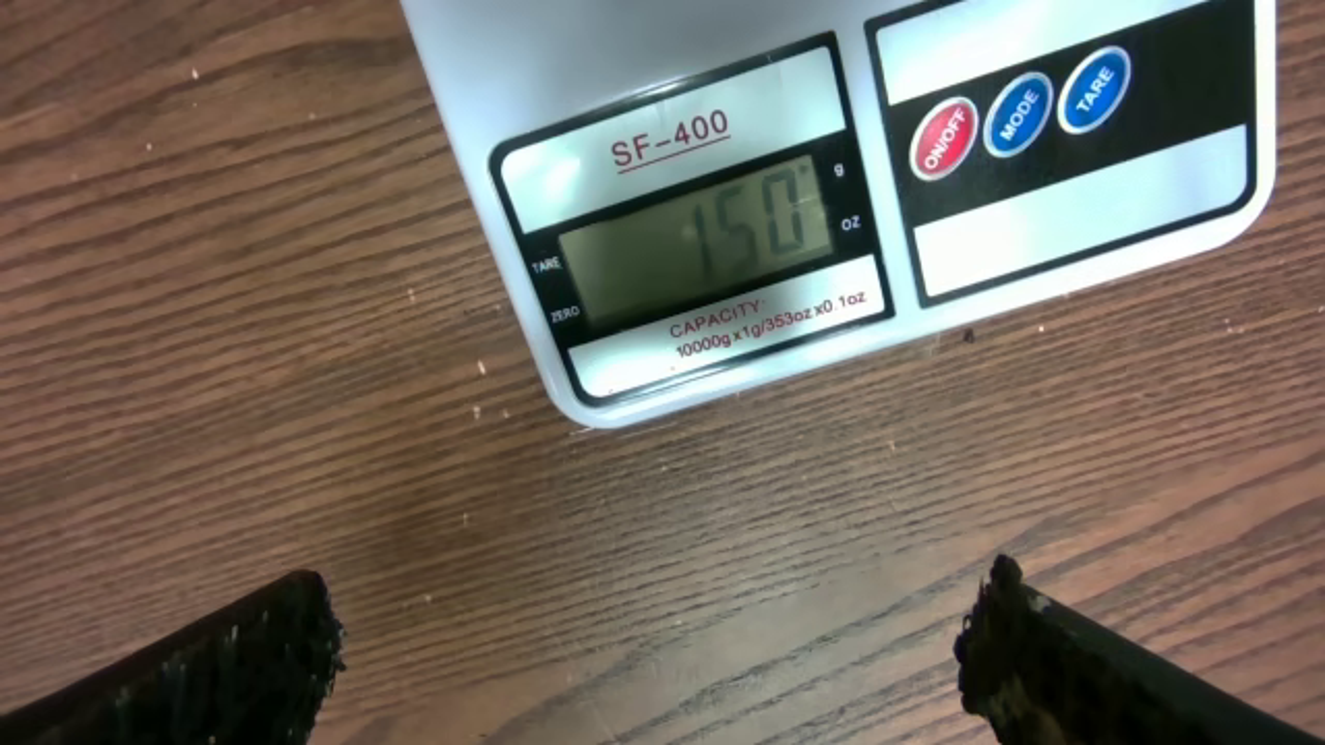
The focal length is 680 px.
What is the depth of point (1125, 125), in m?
0.128
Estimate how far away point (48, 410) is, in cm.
16.1
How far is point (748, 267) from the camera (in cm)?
13.5
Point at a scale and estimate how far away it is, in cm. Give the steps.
Pixel: (789, 183)
Edge pixels: (479, 213), (1259, 213)
Span in pixels = 1259 - 479 = 780 px
Real span ~ 15.5 cm
Depth = focal length * real span / span in pixels = 680 * 15.5 / 780 = 13.5 cm
